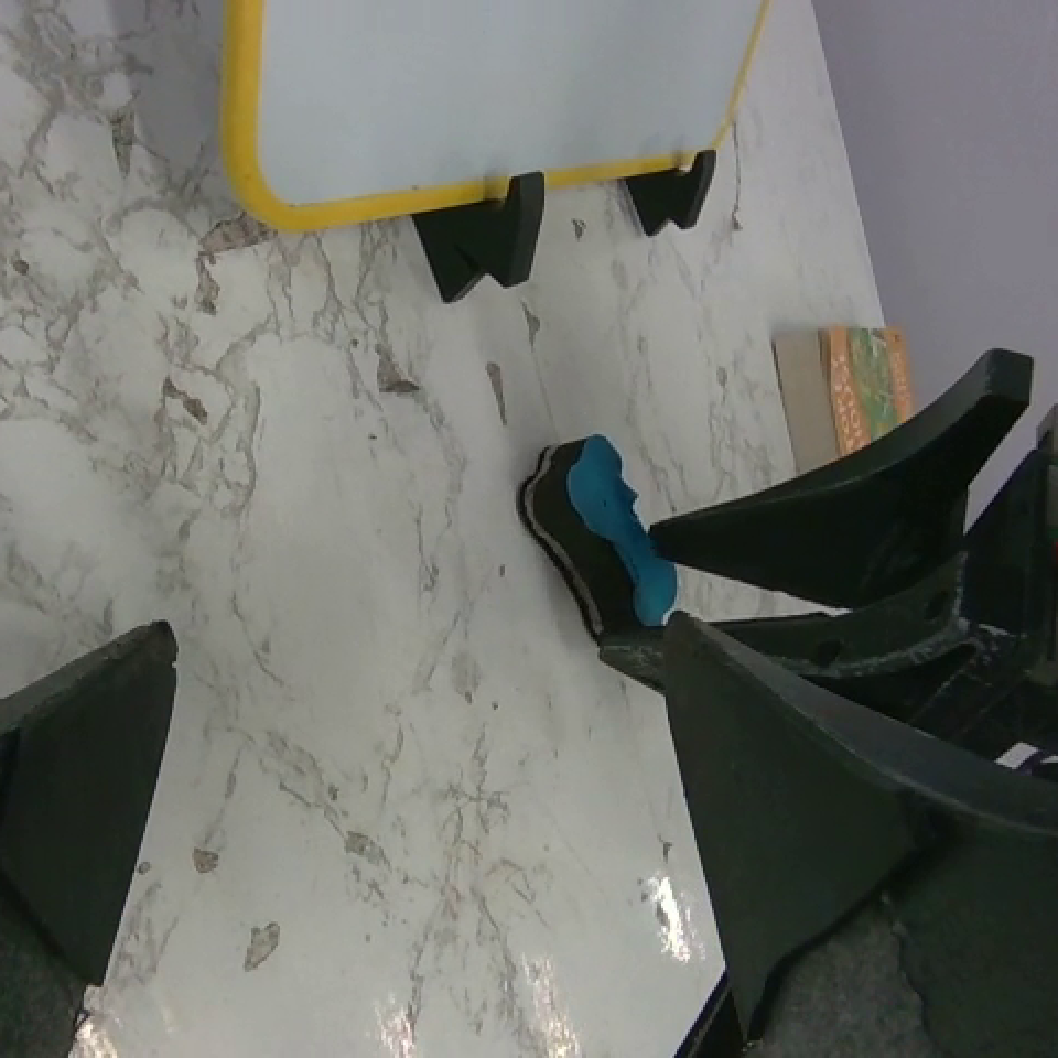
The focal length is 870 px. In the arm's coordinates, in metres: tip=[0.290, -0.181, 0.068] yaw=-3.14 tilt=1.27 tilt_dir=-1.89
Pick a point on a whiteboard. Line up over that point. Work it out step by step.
Whiteboard: pixel (364, 109)
Where the gripper would land: (216, 667)
Error right in the image ≈ 0.000 m
Error up in the image ≈ 0.120 m
Image right, in the arm's axes = (cos(yaw), sin(yaw)) = (cos(-3.14), sin(-3.14)) = (-1.000, -0.002)
Image up, in the arm's axes = (-sin(yaw), cos(yaw)) = (0.002, -1.000)
Move = error right × image right + error up × image up = 0.000 × (-1.000, -0.002) + 0.120 × (0.002, -1.000) = (0.000, -0.120) m
New position = tip + move = (0.290, -0.181) + (0.000, -0.120) = (0.290, -0.301) m
Length of the move = √(0.000² + (-0.120)²) = 0.120 m
Lined up before the move (within 0.02 m)? 0.120 ≥ 0.02, so no
